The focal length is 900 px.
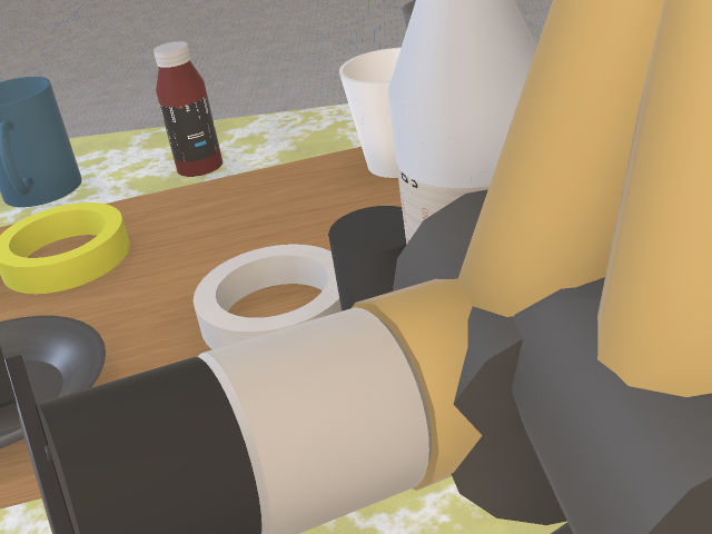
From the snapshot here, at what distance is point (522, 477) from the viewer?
34.4 centimetres

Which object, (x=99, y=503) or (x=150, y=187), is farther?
(x=150, y=187)

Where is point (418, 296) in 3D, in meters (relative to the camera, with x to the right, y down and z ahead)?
(0.024, 0.011, 0.345)

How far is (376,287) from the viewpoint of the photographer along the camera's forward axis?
0.507 meters

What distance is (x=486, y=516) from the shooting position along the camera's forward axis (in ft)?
1.436

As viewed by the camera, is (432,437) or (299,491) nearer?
(299,491)

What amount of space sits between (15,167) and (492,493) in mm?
568

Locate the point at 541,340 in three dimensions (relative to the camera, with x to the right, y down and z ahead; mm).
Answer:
(62, 25, 300)

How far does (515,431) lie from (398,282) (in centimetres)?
10.2

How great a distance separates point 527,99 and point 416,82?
120 mm

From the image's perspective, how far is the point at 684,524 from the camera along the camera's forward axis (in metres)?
0.228

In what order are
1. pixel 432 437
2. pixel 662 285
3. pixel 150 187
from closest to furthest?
1. pixel 662 285
2. pixel 432 437
3. pixel 150 187

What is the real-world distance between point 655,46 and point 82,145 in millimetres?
794

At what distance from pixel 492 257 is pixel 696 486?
0.119 m

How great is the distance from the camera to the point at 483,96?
387 mm

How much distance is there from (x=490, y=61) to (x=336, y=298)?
230 millimetres

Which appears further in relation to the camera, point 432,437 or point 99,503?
point 432,437

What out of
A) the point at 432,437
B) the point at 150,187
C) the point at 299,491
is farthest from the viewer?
the point at 150,187

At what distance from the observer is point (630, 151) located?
0.255m

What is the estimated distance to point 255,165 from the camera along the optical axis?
0.833 meters

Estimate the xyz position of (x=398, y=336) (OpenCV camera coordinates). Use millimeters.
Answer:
(16, 25, 328)

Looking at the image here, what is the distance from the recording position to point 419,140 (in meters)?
0.406

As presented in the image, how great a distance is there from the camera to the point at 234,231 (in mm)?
725
